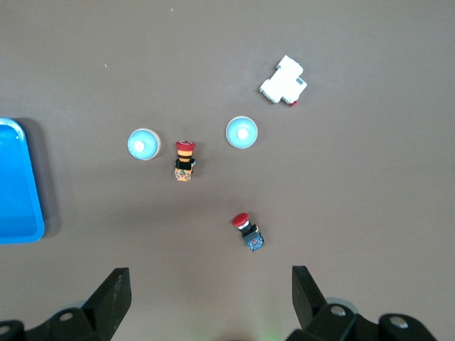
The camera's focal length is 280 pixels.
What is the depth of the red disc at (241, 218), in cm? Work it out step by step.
Actual size ≈ 3.6 cm
Endpoints: (234, 226), (246, 214)
Size in pixels = √((246 - 234)² + (226 - 214)²) = 17 px
Distance = focal length × actual size / size in pixels = 280 × 3.6 / 17 = 59.3 cm
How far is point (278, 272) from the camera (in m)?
0.626
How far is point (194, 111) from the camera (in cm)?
55.5
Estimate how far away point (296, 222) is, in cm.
60.0
